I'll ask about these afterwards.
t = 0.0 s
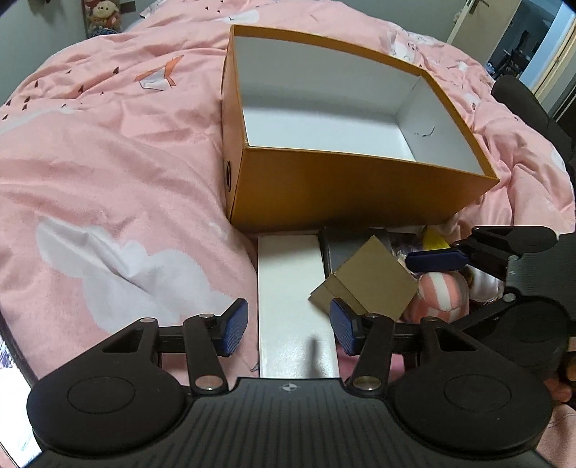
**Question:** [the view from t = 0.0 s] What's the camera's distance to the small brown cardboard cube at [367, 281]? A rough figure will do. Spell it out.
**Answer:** eighteen centimetres

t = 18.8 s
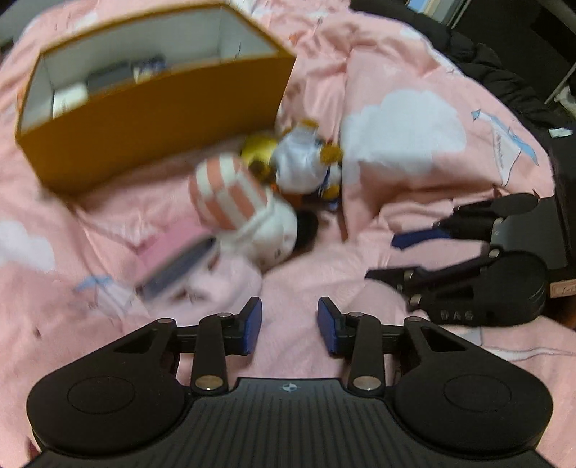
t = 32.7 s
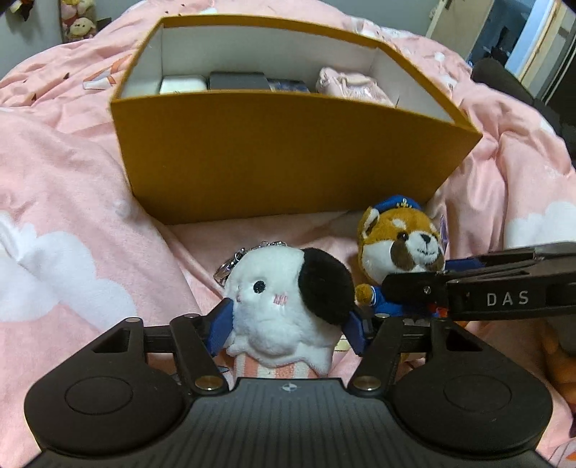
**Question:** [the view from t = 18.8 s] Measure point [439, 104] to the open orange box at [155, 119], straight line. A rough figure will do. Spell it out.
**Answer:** twenty-nine centimetres

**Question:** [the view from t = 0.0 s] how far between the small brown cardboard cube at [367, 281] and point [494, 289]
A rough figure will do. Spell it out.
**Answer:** fourteen centimetres

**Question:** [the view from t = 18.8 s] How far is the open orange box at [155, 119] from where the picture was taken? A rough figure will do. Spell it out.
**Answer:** twenty-one centimetres

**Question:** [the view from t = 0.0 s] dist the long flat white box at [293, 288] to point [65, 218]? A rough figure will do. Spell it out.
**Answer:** nineteen centimetres

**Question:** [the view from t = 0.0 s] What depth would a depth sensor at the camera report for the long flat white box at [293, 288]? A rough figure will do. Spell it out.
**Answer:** twenty-two centimetres

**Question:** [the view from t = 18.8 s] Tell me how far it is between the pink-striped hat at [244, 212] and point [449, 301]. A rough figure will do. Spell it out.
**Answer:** fifteen centimetres

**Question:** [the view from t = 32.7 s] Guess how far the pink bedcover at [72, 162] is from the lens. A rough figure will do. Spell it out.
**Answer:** fifteen centimetres

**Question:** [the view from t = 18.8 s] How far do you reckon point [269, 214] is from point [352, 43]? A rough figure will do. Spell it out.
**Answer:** thirty-three centimetres

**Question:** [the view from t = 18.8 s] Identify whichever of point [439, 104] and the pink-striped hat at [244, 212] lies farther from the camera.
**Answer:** point [439, 104]

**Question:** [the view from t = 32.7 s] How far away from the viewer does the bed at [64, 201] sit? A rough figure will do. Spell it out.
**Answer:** thirteen centimetres

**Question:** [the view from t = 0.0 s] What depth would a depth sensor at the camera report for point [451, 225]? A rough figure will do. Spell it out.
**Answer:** thirty-three centimetres

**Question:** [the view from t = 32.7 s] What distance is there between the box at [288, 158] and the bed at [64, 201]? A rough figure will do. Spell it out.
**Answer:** sixteen centimetres

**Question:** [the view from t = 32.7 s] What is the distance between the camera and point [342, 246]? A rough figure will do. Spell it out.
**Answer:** twenty-three centimetres

